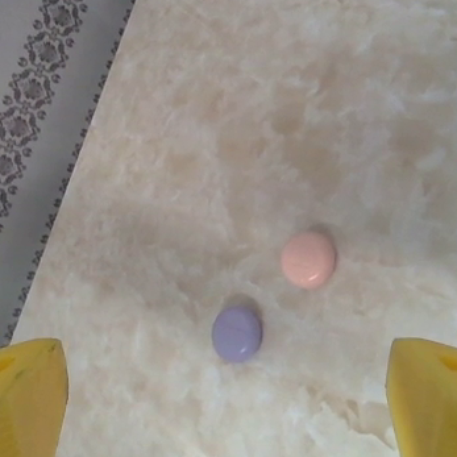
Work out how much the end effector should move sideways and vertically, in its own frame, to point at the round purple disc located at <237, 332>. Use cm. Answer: right by 1.3 centimeters, then down by 26.0 centimeters
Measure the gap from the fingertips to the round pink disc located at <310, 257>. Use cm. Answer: about 35.4 centimeters
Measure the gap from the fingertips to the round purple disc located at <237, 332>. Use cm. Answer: about 38.4 centimeters
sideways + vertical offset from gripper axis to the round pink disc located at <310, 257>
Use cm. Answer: right by 7.3 centimeters, then down by 18.6 centimeters
